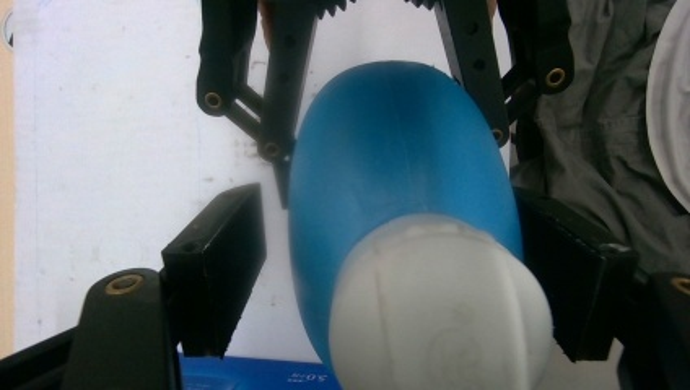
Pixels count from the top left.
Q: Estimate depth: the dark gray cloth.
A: 17 inches.
